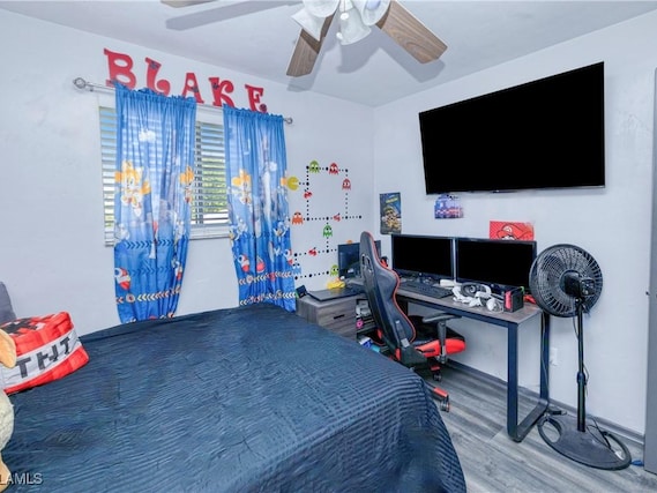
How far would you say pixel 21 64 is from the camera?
1.91 m

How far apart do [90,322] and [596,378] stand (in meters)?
3.33

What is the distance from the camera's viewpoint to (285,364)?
1.56 m

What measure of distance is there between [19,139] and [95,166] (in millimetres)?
368

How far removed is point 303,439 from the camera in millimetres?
1081

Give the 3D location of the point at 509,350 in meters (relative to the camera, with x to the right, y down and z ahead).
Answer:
(1.12, 0.64, 2.04)

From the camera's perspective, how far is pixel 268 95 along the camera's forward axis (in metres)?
2.83

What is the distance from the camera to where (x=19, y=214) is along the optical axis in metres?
1.93

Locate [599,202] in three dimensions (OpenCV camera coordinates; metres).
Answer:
(1.75, -0.28, 2.14)

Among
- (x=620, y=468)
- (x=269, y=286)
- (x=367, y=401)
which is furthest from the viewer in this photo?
(x=269, y=286)

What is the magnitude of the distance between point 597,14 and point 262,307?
275 cm

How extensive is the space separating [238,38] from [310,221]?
1.53m

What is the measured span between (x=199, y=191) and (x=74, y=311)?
112 centimetres

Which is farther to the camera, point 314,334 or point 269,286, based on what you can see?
point 269,286

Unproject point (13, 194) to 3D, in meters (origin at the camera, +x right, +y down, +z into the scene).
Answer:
(-1.78, -0.29, 1.91)

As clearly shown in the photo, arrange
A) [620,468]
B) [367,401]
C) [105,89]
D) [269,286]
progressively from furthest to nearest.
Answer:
1. [269,286]
2. [105,89]
3. [620,468]
4. [367,401]

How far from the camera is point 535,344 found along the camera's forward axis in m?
2.49

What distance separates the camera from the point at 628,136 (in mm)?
2007

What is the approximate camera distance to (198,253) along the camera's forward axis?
2542mm

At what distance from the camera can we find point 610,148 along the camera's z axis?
208 cm

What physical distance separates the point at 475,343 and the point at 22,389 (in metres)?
2.94

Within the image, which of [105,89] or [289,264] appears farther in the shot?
[289,264]
